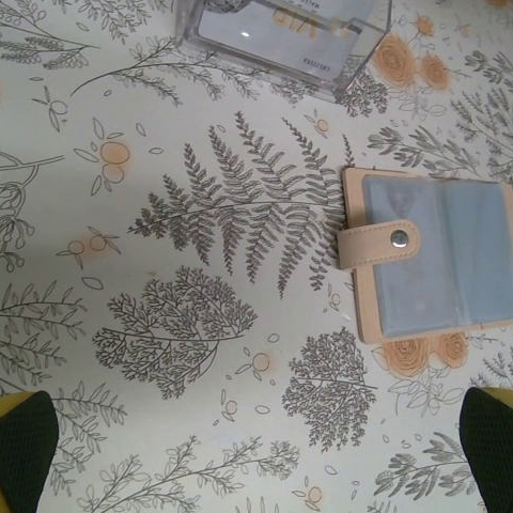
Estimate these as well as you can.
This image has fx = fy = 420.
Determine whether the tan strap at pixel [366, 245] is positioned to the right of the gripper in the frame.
Yes.
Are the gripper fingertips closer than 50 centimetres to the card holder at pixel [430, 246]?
Yes.
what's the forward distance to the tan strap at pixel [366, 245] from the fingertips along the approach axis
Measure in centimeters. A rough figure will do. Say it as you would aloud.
Thirteen centimetres.
